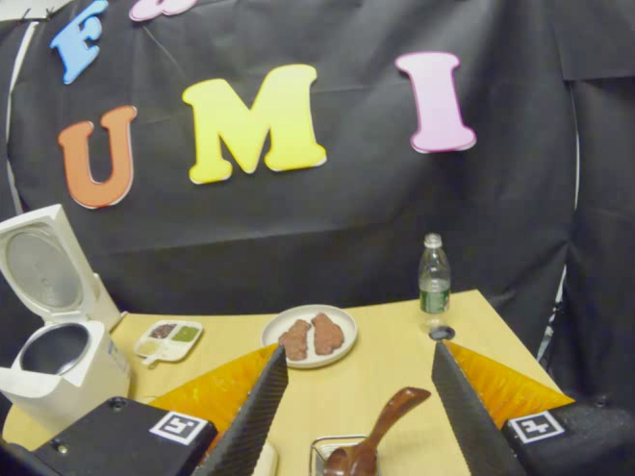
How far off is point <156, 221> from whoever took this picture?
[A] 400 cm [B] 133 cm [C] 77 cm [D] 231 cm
C
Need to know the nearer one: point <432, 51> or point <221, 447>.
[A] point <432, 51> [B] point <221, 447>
B
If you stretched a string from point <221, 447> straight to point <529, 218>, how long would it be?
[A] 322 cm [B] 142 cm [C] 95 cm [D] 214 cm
C
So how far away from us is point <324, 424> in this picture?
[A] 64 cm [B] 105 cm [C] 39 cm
C
